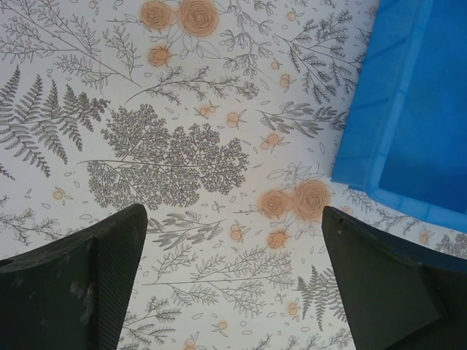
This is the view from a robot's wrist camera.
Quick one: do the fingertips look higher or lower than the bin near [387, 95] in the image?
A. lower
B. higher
A.
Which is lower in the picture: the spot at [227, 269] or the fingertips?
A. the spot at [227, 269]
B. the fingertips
A.
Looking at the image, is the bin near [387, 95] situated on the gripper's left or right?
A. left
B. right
B.
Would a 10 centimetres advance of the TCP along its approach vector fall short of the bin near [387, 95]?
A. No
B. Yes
B.
